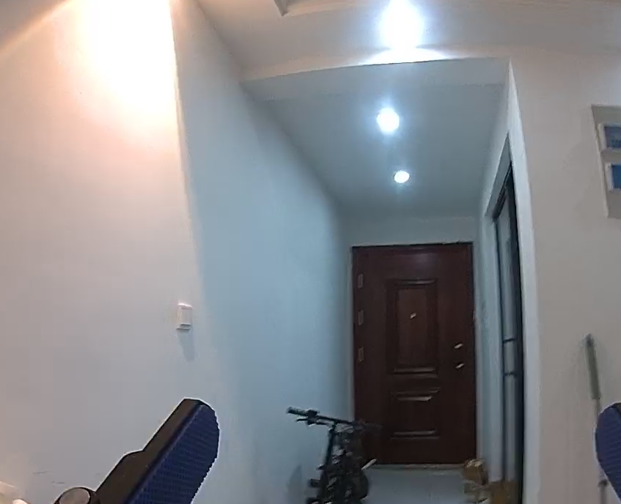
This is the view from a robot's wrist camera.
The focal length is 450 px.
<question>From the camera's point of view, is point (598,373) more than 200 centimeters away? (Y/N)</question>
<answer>N</answer>
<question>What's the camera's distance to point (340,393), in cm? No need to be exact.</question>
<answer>The depth is 383 centimeters.</answer>
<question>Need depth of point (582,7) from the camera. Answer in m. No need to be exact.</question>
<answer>Roughly 1.40 meters from the viewpoint.</answer>
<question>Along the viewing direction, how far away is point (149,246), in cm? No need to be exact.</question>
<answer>Maybe 142 centimeters.</answer>
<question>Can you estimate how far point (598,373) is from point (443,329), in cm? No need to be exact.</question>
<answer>Around 279 centimeters, point to point.</answer>
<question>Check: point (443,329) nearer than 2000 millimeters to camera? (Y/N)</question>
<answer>N</answer>
